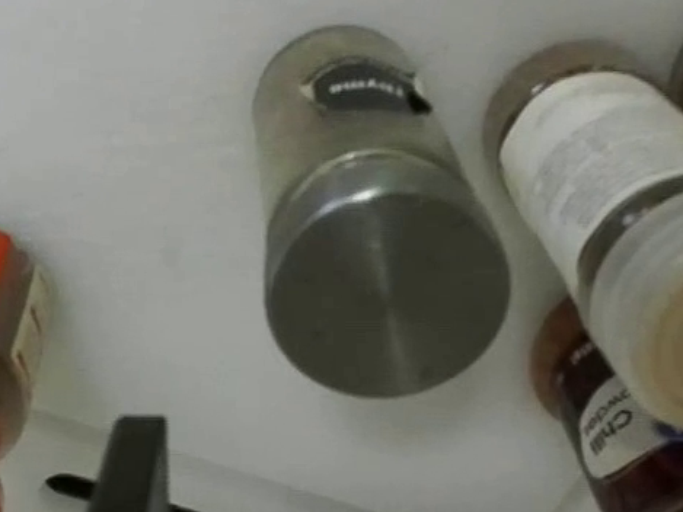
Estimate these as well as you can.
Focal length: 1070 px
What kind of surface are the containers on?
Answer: They are on a plain, smooth, whitish surface.
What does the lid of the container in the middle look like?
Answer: It is a round, grey metallic lid with a faint lighter streak of reflected light.
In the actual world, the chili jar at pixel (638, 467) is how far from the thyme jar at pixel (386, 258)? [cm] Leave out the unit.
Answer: 10.3
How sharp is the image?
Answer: Somewhat soft and blurry
